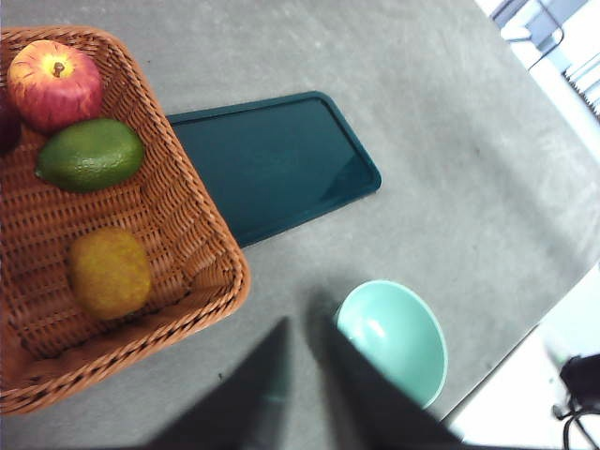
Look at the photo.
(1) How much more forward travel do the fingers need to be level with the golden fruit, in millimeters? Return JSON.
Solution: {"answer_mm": 175}
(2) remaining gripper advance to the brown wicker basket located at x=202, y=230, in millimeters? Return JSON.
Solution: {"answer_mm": 234}
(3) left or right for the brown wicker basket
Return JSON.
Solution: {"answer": "left"}
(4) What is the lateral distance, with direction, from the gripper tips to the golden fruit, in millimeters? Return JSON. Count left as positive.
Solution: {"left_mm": 144}
